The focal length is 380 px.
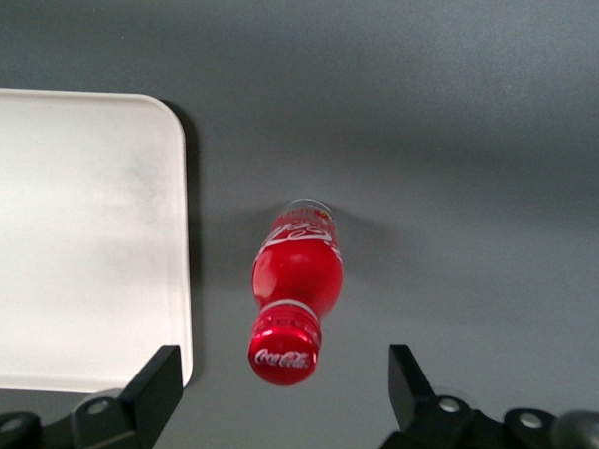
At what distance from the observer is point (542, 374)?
345mm

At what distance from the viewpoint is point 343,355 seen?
0.347 meters

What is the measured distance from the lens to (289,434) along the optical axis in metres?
0.371

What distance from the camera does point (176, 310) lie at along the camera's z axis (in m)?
0.339

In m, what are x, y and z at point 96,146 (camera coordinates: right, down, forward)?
(-0.162, -0.062, 0.306)

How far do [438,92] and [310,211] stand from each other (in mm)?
133

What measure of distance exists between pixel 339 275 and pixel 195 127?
17.3 cm

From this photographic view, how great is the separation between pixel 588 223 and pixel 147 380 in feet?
1.137

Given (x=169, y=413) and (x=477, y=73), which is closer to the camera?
(x=169, y=413)

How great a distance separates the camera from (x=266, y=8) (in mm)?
277

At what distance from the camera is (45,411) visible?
37.4cm

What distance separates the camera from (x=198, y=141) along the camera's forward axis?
0.303 m

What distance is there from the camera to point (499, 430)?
9.4 centimetres

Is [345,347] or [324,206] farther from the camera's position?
[345,347]

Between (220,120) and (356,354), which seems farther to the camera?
(356,354)

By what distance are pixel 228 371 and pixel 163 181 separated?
18.2 cm

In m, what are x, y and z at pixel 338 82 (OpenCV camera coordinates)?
(0.029, -0.107, 0.288)

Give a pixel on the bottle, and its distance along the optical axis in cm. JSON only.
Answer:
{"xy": [295, 298], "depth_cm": 16.1}
